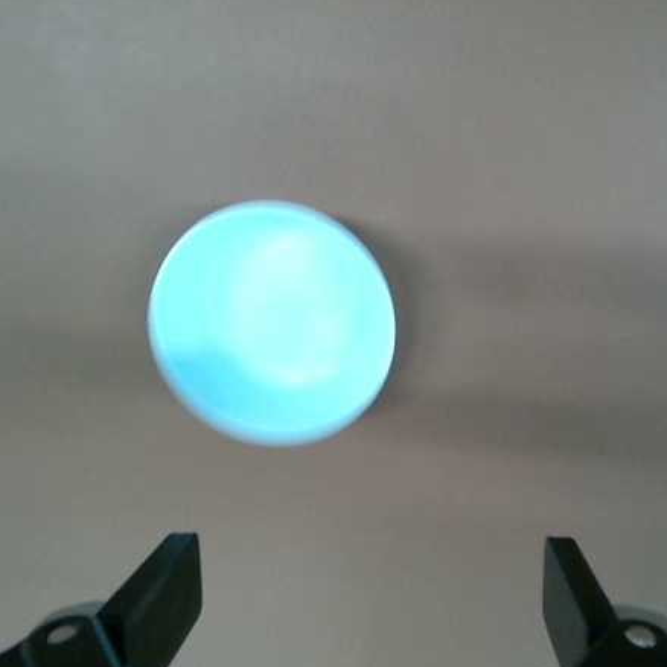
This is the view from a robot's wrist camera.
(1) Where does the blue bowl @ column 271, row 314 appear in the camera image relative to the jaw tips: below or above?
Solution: above
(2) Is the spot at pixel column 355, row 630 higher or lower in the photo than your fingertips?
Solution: lower
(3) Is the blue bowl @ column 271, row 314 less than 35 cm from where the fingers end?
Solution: yes
